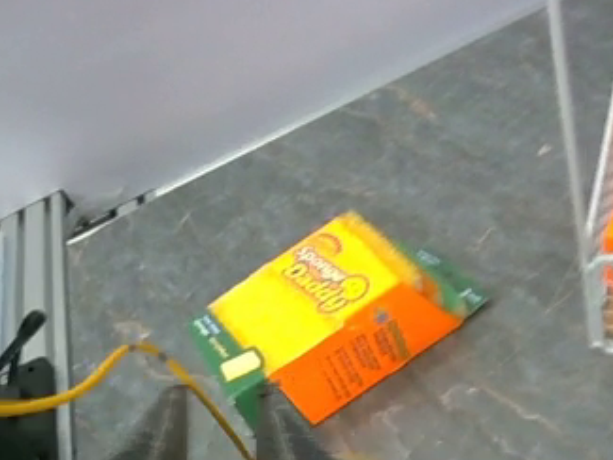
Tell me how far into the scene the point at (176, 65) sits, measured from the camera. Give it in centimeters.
It's 66.1 centimeters away.
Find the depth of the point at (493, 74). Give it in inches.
I'd estimate 23.7 inches.
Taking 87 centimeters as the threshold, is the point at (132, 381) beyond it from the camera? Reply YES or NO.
NO
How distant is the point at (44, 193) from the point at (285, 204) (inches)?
Looks like 10.6 inches.
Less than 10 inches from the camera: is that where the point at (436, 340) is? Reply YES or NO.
NO
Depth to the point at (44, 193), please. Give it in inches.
It's about 27.7 inches away.
